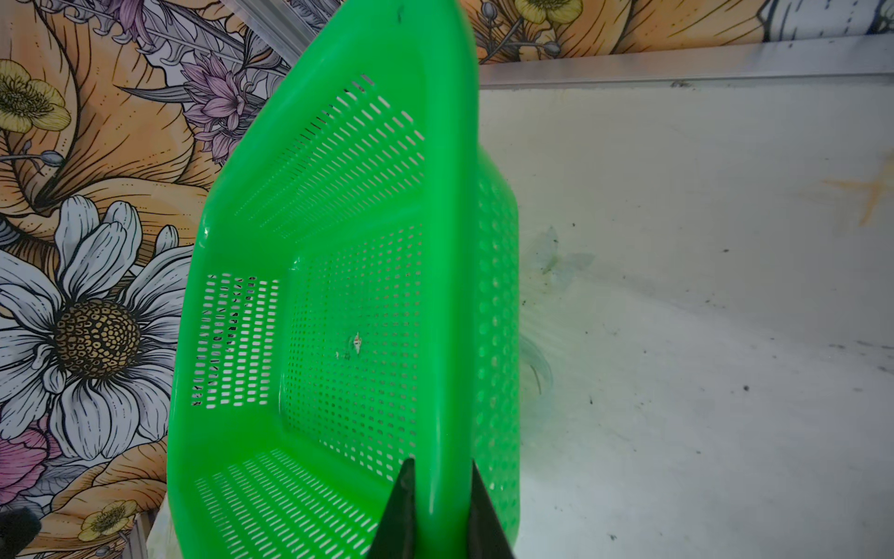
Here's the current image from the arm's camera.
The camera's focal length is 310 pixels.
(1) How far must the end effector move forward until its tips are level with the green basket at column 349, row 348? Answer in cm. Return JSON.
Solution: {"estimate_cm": 15.7}
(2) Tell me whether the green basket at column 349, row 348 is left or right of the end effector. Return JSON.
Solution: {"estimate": "left"}
